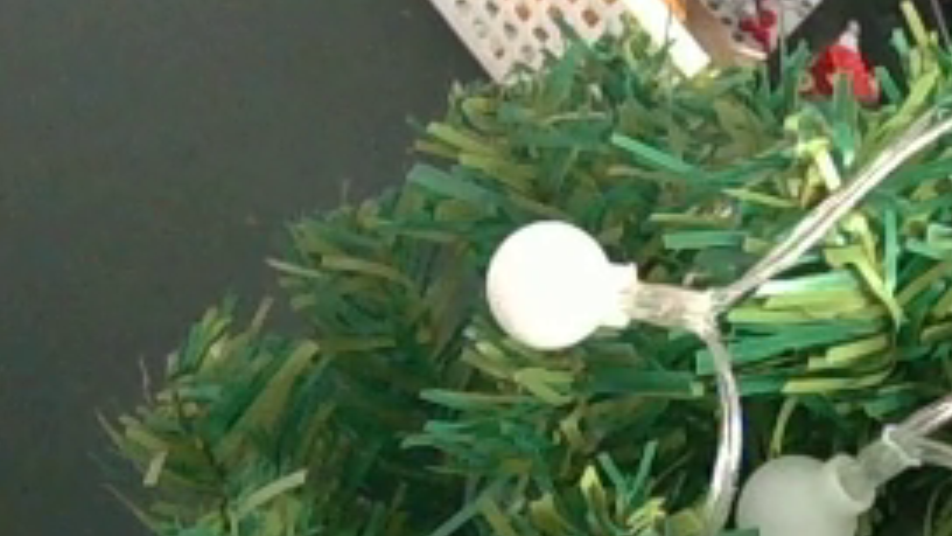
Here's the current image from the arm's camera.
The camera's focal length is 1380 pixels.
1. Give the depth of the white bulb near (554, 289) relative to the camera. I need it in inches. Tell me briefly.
Estimated at 7 inches.
